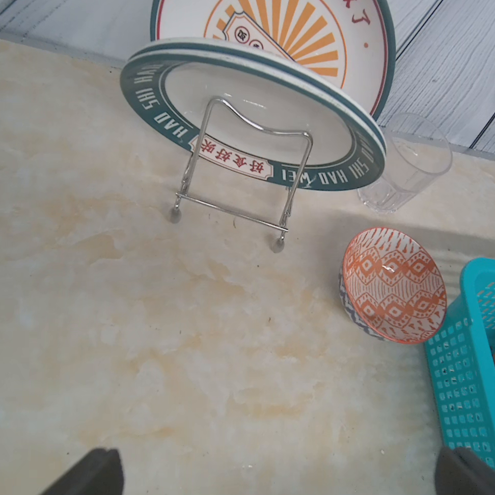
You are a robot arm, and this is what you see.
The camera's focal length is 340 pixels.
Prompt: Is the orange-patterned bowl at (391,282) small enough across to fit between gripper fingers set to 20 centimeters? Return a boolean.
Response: true

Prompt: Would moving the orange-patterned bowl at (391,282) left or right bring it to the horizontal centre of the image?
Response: left

